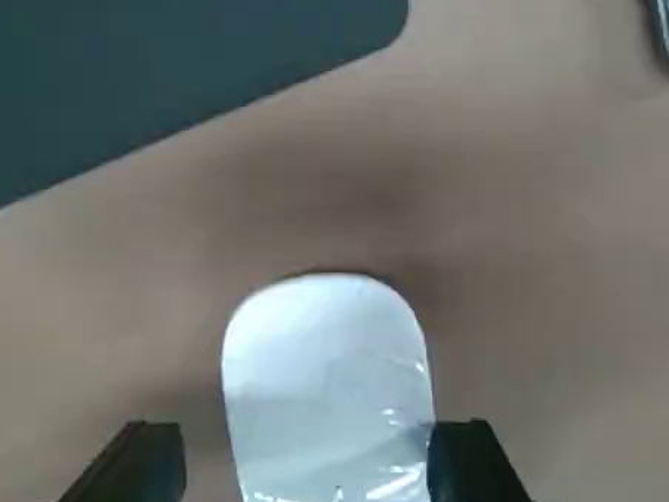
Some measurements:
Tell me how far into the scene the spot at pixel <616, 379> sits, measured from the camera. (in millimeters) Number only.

172

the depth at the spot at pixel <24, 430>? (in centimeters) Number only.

18.7

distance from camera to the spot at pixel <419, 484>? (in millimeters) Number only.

164

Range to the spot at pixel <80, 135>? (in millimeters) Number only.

156

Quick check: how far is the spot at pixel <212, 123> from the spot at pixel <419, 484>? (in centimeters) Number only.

11.7

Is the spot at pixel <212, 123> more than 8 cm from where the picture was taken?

Yes.

